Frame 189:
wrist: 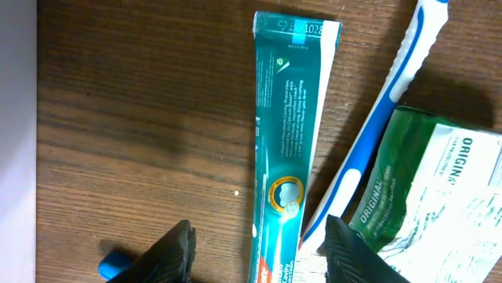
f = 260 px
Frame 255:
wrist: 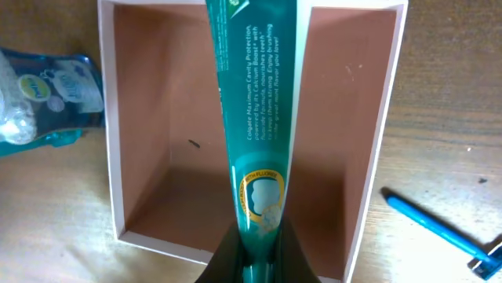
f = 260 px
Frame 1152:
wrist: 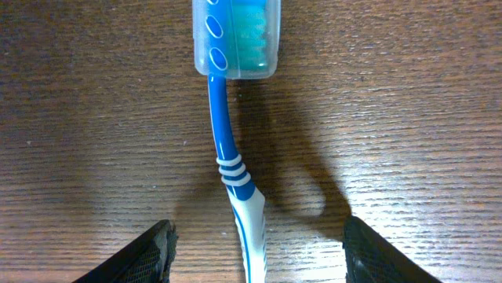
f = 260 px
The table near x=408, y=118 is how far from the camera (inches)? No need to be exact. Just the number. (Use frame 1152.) 3
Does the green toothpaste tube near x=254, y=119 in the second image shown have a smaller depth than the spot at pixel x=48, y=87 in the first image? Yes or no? yes
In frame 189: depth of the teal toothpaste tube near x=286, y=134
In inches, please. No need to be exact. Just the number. 4
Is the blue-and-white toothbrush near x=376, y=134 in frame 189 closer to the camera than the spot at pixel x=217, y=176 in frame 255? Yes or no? yes
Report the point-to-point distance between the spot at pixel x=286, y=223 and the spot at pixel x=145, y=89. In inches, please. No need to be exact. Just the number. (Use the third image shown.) 3
